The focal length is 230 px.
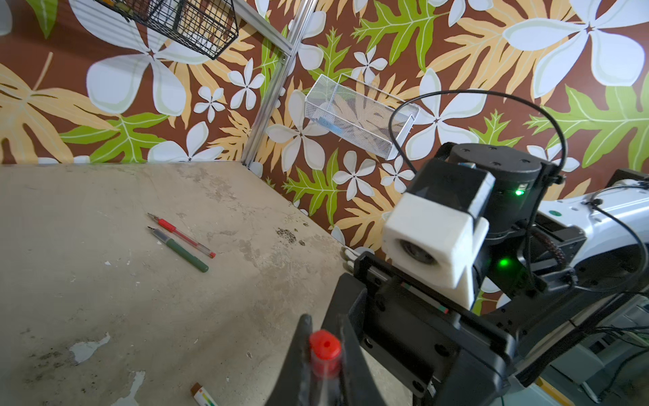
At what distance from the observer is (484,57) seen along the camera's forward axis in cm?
54.8

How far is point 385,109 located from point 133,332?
68.2 centimetres

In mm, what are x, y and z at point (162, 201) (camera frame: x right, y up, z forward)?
(-321, -2, 455)

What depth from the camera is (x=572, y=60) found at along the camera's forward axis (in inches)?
19.21

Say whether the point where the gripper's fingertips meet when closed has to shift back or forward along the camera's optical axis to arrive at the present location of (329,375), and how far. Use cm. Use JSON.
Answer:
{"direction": "back", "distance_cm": 2.9}

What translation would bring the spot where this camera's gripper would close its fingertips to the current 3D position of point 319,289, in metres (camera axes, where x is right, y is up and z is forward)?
(-0.008, -0.126, 0.388)

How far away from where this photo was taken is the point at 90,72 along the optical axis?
396 millimetres

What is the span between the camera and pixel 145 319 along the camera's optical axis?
0.914ft

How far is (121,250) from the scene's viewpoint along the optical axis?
331 mm

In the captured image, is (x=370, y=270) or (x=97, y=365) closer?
(x=370, y=270)

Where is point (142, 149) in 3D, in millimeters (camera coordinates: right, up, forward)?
(-428, 115, 537)

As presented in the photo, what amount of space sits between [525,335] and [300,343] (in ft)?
1.368

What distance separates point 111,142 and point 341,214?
0.604 metres

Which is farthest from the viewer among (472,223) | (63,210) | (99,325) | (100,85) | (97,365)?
(100,85)

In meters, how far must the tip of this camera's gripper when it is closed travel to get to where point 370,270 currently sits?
0.084

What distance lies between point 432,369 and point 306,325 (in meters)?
0.108

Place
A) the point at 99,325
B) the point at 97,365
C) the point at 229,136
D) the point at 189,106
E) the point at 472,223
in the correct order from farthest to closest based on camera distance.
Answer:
the point at 229,136, the point at 189,106, the point at 99,325, the point at 97,365, the point at 472,223

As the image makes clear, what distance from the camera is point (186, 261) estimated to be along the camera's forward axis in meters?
0.372

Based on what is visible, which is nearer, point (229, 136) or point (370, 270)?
point (370, 270)

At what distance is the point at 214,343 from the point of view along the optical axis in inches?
11.63

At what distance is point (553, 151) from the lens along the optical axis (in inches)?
20.58

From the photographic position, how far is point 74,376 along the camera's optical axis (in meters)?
0.213

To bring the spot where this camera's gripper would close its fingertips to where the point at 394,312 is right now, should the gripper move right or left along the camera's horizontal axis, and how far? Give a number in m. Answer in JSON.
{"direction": "right", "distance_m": 0.046}

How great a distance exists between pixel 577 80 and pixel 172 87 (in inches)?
35.22

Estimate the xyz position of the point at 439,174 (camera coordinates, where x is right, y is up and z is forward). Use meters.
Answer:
(0.052, 0.011, 0.102)

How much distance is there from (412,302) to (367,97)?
63.7cm
